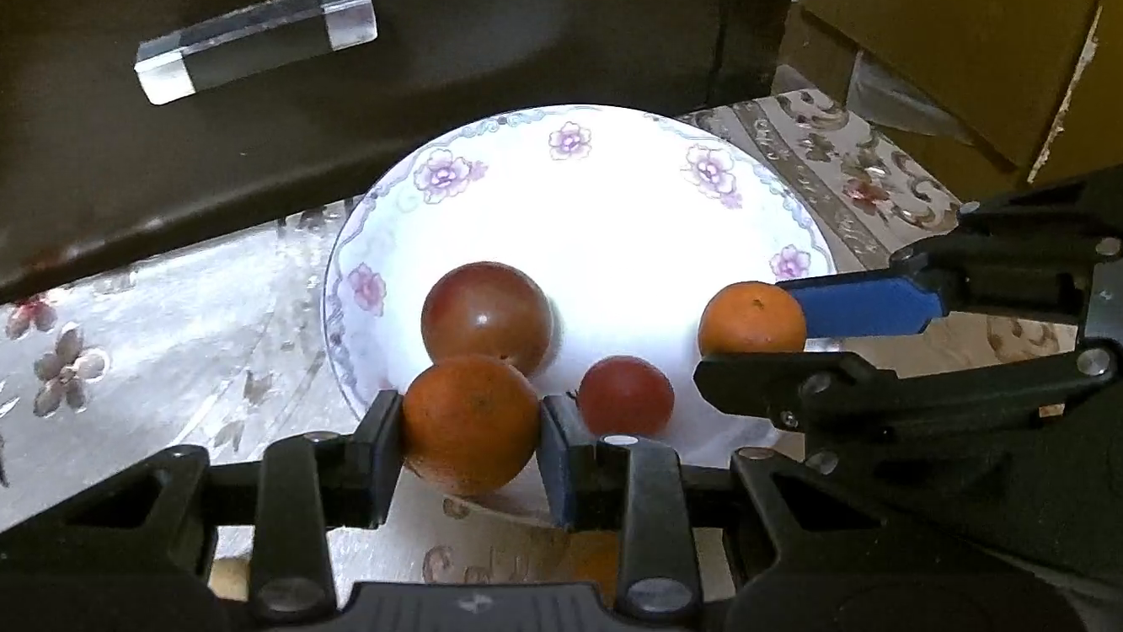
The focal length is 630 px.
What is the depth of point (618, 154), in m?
0.261
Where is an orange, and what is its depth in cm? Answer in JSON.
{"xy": [746, 318], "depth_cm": 15.2}
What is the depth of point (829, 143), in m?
0.289
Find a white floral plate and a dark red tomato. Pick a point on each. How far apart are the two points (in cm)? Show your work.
White floral plate: at (625, 211), depth ≈ 25.5 cm
Dark red tomato: at (489, 310), depth ≈ 19.0 cm
Difference in the image plane ≈ 6.8 cm
Depth difference = 25.5 − 19.0 = 6.5 cm
Straight-line distance = √(difference in the image plane² + depth difference²) = √(6.8² + 6.5²) = 9.4 cm
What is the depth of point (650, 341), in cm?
21.7
